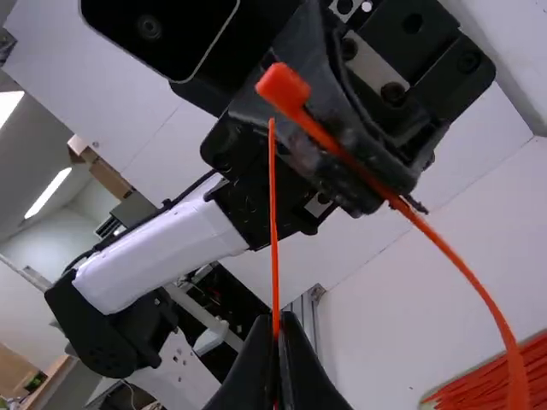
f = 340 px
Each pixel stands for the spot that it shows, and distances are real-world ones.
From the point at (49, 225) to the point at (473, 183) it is 585.6 centimeters.
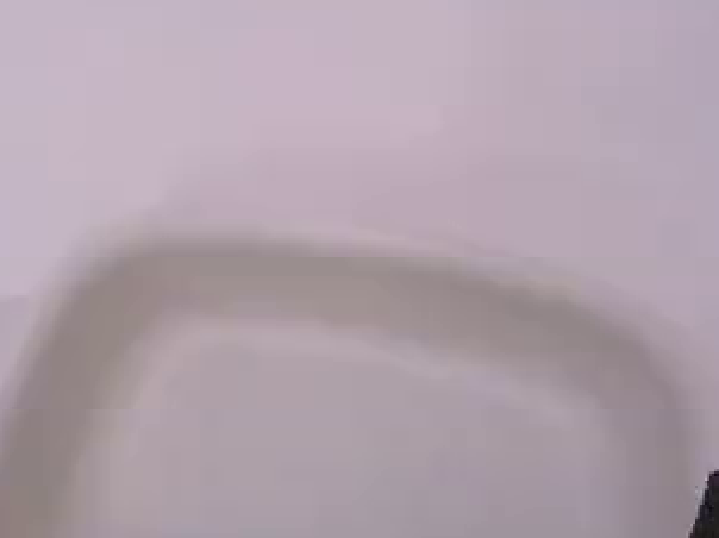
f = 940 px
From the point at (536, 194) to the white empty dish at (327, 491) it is 12.1 centimeters.
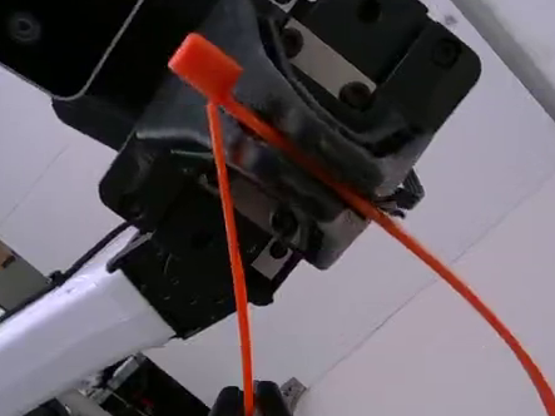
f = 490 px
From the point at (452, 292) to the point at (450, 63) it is 72.1 centimeters.
